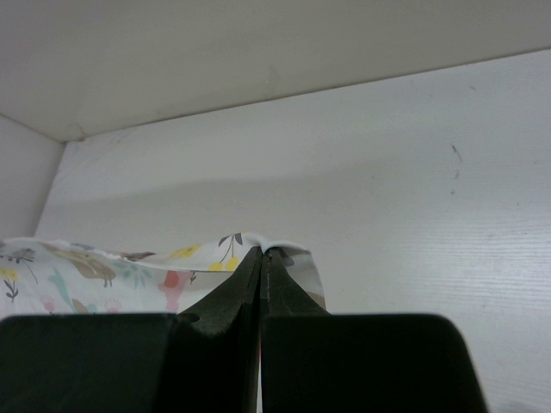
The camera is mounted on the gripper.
> I'd like to know the distance between the spot at pixel (494,123) and the spot at pixel (64,198). Use inches.
It's about 31.1 inches.
> Measured from the camera, is the spot at pixel (331,177) farther than the spot at pixel (193,202)?
nope
> How far is the spot at pixel (64,198) beyond the spot at pixel (149,165) as seen from the camera in inches?
3.9 inches.
